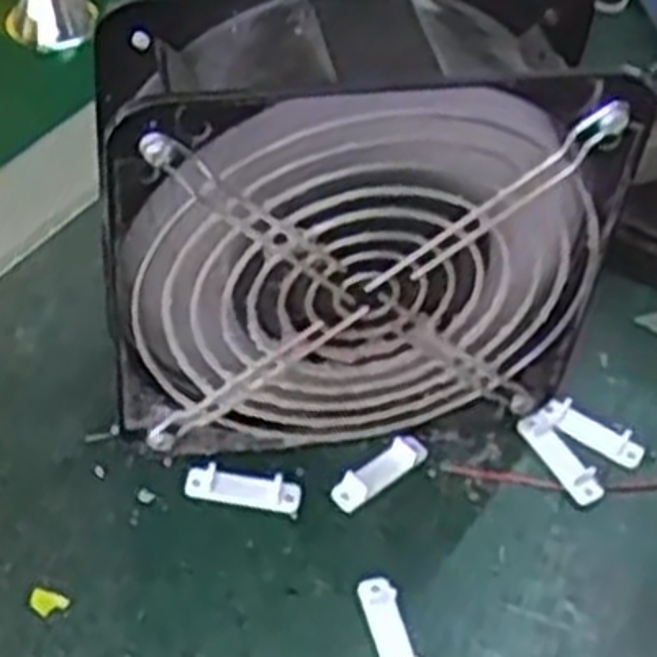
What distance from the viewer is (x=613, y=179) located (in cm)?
34.8

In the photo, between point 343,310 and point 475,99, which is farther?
point 343,310

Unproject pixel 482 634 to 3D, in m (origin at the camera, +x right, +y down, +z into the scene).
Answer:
(0.046, 0.092, 0.376)

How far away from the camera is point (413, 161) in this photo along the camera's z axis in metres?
0.32

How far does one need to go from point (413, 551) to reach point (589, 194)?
12.6cm

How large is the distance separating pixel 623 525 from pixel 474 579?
56 millimetres

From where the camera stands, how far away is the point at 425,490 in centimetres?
40.8

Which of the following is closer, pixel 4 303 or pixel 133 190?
pixel 133 190

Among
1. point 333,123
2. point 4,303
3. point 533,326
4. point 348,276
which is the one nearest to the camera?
point 333,123

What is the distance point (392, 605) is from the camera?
0.38 meters

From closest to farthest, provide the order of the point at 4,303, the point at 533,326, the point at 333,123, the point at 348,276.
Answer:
the point at 333,123 → the point at 348,276 → the point at 533,326 → the point at 4,303

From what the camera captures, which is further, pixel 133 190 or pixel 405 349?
pixel 405 349

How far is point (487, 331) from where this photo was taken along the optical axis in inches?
15.09

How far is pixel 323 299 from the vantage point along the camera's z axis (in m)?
0.36

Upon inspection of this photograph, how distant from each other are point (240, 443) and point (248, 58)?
0.454ft

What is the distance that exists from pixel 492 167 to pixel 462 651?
0.480ft

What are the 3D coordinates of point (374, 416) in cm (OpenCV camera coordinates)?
(1.5, 2.9, 40.4)

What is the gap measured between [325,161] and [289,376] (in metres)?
0.09

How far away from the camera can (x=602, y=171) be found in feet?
1.13

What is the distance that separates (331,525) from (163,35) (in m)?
0.17

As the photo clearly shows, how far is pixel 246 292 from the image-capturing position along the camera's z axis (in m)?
0.35

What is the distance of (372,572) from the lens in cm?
38.2

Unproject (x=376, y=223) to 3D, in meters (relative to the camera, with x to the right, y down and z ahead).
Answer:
(0.013, -0.029, 0.337)
